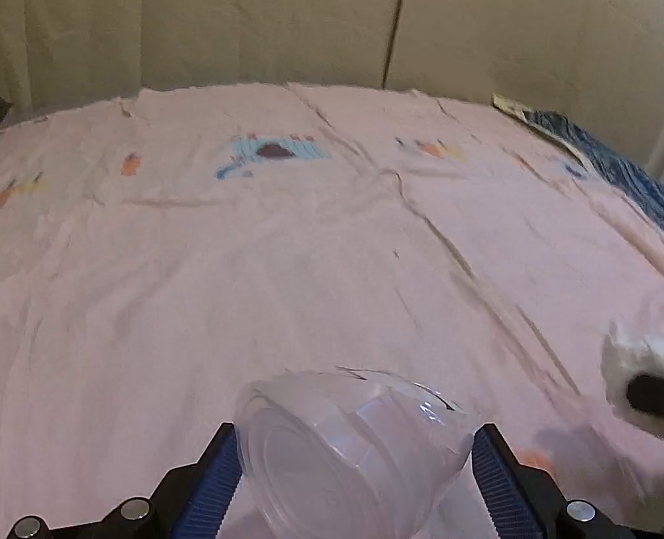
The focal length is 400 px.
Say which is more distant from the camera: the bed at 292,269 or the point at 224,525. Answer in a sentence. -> Of the bed at 292,269 and the point at 224,525, the camera is farther from the bed at 292,269.
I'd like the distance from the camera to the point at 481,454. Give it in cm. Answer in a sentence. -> In camera coordinates, the point at 481,454 has a depth of 9.9 cm.
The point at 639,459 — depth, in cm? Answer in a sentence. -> In camera coordinates, the point at 639,459 has a depth of 17.4 cm.
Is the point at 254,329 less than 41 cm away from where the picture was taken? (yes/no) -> yes
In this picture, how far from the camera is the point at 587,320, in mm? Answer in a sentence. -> Measured from the camera, the point at 587,320 is 290 mm away.
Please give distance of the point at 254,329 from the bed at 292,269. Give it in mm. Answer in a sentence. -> The point at 254,329 and the bed at 292,269 sit about 66 mm from each other.
